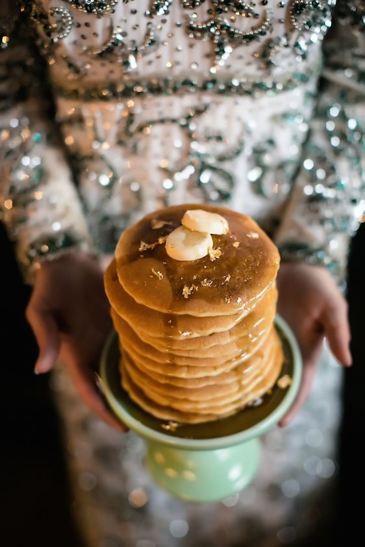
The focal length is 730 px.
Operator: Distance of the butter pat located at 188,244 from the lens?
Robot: 51.9cm
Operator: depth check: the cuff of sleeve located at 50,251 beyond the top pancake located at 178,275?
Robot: yes
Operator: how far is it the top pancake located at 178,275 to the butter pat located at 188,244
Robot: 2.3cm
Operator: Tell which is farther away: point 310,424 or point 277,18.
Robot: point 310,424
